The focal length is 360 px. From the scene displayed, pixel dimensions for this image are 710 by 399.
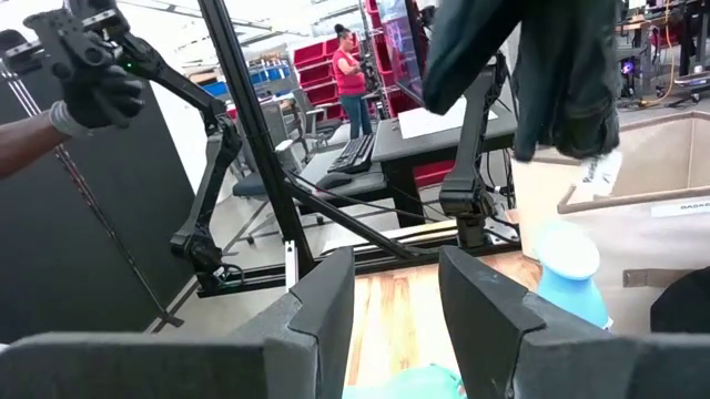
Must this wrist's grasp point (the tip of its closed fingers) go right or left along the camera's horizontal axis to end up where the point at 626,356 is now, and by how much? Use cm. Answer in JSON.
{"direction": "right", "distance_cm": 1.9}

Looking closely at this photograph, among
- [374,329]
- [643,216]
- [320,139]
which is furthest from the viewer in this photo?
[320,139]

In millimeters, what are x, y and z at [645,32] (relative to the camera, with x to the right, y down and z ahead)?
(3267, -1936, 4022)

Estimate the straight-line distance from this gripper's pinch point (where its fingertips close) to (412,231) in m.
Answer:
0.768

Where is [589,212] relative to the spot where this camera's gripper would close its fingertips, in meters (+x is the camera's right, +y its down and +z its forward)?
(0.249, -0.007, 0.290)

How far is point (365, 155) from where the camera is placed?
1.299m

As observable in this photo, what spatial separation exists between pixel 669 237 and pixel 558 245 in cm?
19.7

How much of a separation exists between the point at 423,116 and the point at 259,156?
2.692ft

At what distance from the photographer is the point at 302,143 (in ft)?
17.654

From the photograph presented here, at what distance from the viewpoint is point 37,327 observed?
1.888 metres

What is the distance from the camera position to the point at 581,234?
0.956 ft

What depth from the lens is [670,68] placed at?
3.902m

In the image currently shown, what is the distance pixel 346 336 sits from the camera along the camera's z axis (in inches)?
3.46

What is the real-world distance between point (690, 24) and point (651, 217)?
5024 mm

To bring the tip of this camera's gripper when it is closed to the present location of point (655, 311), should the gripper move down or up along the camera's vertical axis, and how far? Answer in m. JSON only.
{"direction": "down", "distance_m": 0.097}

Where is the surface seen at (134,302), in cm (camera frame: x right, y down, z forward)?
(-157.2, 70.3, 246.6)

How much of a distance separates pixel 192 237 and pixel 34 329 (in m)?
1.861

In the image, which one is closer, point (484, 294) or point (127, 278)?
point (484, 294)

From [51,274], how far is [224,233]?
175.6 cm

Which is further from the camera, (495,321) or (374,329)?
(374,329)

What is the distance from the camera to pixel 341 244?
35.98 inches

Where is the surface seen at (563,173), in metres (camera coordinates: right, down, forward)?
(0.309, -0.043, 0.536)

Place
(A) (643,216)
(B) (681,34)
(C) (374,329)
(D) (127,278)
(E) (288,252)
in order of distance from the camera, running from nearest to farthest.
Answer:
(A) (643,216) < (C) (374,329) < (E) (288,252) < (D) (127,278) < (B) (681,34)

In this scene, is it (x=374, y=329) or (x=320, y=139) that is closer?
(x=374, y=329)

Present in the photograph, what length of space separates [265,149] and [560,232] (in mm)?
536

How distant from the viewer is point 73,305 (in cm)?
208.1

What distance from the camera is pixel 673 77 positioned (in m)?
3.860
